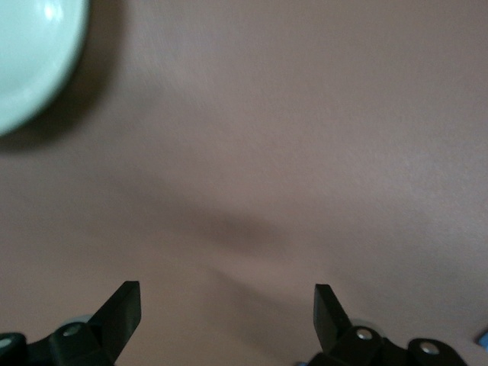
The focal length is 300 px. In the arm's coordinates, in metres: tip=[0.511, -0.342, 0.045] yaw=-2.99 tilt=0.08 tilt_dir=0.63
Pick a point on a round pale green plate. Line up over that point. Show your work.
Round pale green plate: pixel (43, 32)
Spot straight below the gripper: (237, 261)
Offset right in the image ≈ -0.127 m
Offset up in the image ≈ 0.164 m
Image right, in the arm's axes = (cos(yaw), sin(yaw)) = (cos(-2.99), sin(-2.99)) = (-0.989, -0.151)
Image up, in the arm's axes = (-sin(yaw), cos(yaw)) = (0.151, -0.989)
Move = offset right × image right + offset up × image up = -0.127 × (-0.989, -0.151) + 0.164 × (0.151, -0.989) = (0.150, -0.143) m
New position = tip + move = (0.511, -0.342) + (0.150, -0.143) = (0.661, -0.485) m
Distance to move = √(0.150² + (-0.143)²) = 0.207 m
Already lined up (within 0.02 m)? 0.207 ≥ 0.02, so no
